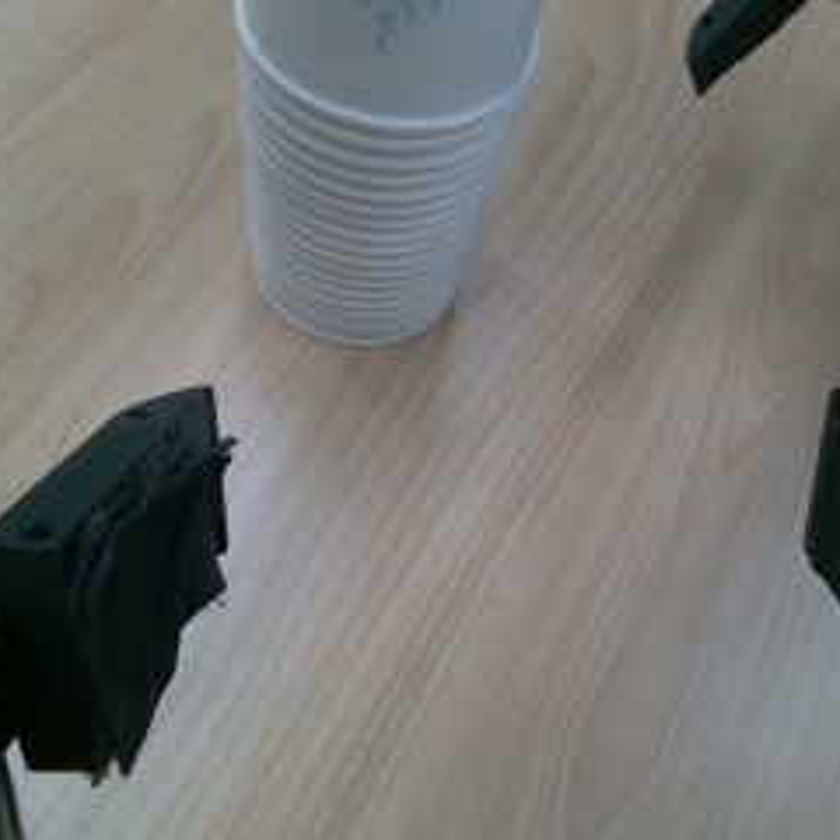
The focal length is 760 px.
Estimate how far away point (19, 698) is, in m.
0.07
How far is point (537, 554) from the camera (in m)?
0.23
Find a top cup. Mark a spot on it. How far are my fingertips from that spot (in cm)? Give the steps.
Where the fingertips would meet: pixel (508, 434), depth ≈ 11.2 cm
Top cup: pixel (400, 61), depth ≈ 15.6 cm
Forward = object depth - fingertip depth = 15.6 - 11.2 = 4.4 cm
Right of the fingertips ≈ -1.8 cm
Down from the fingertips ≈ -7.6 cm
Distance = √(forward² + right² + down²) = √(4.4² + (-1.8)² + (-7.6)²) = 9.0 cm
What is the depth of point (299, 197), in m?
0.20
